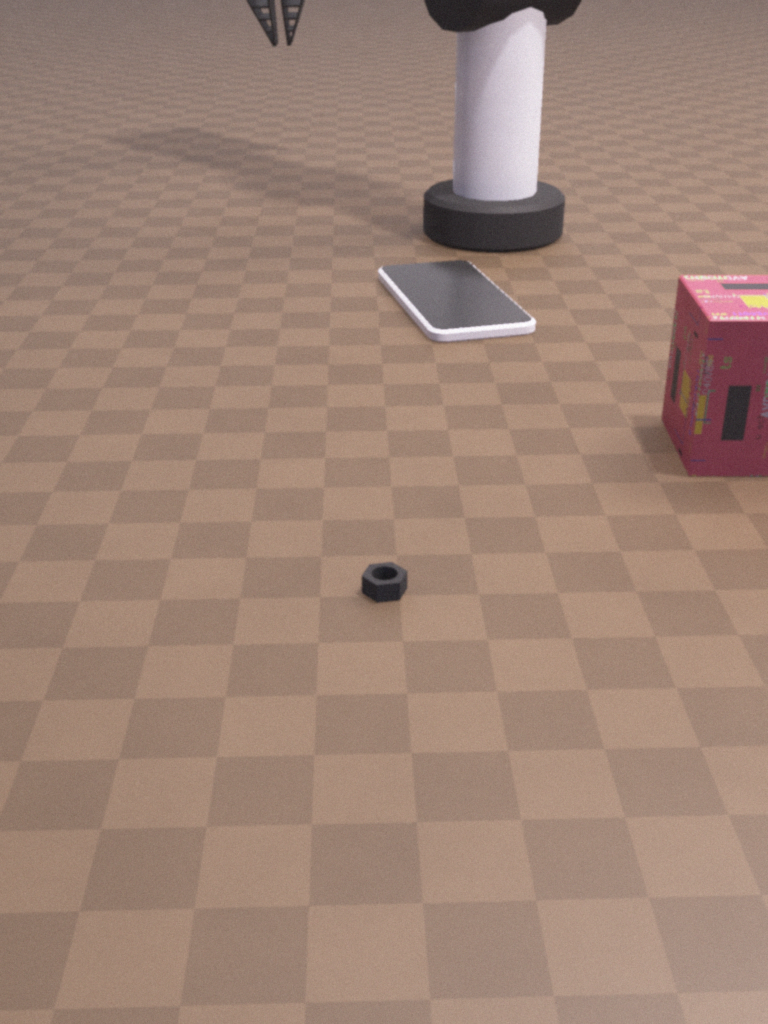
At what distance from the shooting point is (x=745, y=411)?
0.53 meters

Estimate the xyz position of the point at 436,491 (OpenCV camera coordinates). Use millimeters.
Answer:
(24, -10, 538)

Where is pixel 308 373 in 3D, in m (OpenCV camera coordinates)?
(-0.044, -0.080, 0.668)

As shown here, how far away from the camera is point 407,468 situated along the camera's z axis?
559 millimetres

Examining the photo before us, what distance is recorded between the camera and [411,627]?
0.44 metres

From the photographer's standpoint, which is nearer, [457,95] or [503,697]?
[503,697]

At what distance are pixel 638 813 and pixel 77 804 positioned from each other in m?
0.17

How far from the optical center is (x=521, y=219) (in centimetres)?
87.0

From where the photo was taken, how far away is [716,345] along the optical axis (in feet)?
1.70

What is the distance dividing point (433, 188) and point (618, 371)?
321 mm

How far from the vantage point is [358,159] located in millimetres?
1183

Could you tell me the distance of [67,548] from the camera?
1.616 feet

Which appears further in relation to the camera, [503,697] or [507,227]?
[507,227]

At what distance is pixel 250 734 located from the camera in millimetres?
385

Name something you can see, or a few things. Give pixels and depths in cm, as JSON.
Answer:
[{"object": "nut", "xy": [384, 582], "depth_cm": 45.2}]

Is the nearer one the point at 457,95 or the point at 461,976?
the point at 461,976

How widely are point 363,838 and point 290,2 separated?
967mm

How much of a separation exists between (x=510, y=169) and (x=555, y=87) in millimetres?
803
